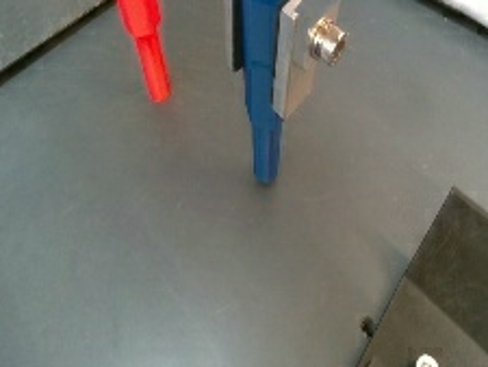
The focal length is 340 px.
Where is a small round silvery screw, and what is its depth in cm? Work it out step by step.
Pixel: (328, 42)
Edge pixels: (308, 31), (343, 49)
Span in the image = sqrt((343 - 308)^2 + (49 - 31)^2) = 39 px
Physical span: about 1.3 cm
Depth = focal length * physical span / span in the image = 340 * 1.3 / 39 = 11.3 cm
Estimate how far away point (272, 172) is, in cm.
19.1
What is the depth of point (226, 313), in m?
0.17
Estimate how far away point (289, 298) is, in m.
0.17
